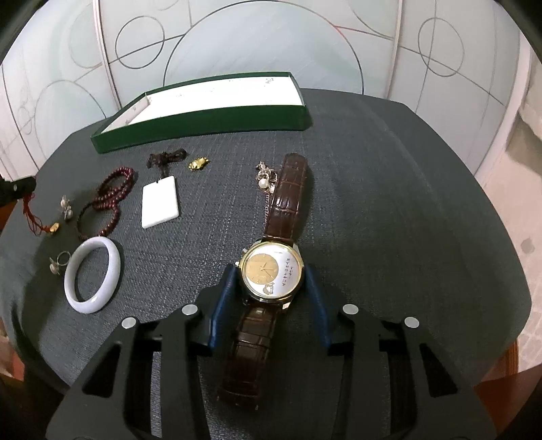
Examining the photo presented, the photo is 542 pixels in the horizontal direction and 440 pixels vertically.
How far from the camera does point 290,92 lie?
1.094ft

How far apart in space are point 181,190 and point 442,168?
322 mm

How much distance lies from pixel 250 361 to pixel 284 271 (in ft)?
0.173

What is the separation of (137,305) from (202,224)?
0.258ft

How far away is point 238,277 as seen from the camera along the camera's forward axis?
11.4cm

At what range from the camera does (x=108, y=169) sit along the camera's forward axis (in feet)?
0.699

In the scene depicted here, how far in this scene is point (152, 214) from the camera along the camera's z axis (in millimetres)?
157

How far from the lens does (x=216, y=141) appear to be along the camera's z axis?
0.757 feet

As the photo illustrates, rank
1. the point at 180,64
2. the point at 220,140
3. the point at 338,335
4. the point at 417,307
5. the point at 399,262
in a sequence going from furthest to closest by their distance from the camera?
the point at 180,64
the point at 220,140
the point at 399,262
the point at 417,307
the point at 338,335

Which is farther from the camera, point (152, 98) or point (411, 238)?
point (152, 98)

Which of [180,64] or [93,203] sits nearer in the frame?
[93,203]

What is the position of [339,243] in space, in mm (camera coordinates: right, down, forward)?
(48, 17, 143)

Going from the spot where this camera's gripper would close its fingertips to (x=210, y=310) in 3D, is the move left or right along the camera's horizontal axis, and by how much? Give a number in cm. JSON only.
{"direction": "left", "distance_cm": 2.6}

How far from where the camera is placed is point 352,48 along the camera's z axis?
329mm

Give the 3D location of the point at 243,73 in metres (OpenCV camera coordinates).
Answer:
(-0.059, -0.295, 0.348)

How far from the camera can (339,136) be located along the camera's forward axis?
0.238m

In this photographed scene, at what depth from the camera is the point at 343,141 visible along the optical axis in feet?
0.753

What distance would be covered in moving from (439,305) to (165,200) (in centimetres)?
23.7

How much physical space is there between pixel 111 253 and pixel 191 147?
15.5cm

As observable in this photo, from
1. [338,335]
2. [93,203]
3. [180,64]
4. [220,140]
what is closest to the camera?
[338,335]

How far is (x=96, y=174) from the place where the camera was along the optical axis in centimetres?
21.1

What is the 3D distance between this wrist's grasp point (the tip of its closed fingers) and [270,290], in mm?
22

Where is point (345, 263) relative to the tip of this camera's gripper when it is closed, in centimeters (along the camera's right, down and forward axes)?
(4.8, -0.7, 0.4)

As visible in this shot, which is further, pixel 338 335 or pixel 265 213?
pixel 265 213

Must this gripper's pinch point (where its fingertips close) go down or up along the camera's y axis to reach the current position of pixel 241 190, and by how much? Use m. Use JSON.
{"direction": "up", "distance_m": 0.061}

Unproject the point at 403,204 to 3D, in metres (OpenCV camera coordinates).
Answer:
(0.122, -0.013, 0.167)

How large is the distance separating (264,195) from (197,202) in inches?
2.22
